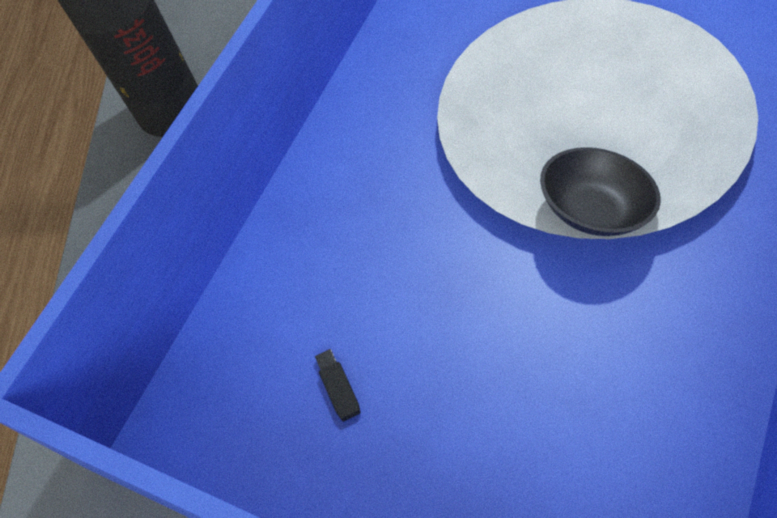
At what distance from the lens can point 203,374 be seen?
0.518m

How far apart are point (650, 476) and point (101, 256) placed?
0.345 meters

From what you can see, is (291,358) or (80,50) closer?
(291,358)

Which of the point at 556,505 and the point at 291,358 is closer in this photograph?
the point at 556,505

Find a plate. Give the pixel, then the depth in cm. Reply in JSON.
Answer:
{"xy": [597, 99], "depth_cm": 58.3}

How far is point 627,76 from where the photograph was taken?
590 millimetres

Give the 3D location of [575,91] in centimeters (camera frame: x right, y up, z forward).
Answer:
(14.5, 13.0, 58.9)

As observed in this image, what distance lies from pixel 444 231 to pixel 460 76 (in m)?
0.135

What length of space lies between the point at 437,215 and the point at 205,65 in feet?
0.882

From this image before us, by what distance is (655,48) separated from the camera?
59.2cm

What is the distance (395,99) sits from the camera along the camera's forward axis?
0.617m

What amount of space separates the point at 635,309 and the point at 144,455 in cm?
33.6

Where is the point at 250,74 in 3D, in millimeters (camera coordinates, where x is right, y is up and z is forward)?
(-96, 128, 524)

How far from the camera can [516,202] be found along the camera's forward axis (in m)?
0.534

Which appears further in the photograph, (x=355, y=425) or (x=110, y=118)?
(x=110, y=118)

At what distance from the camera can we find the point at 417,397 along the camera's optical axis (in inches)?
19.22

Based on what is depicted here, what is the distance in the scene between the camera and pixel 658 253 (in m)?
0.515

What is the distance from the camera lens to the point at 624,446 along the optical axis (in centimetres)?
45.5
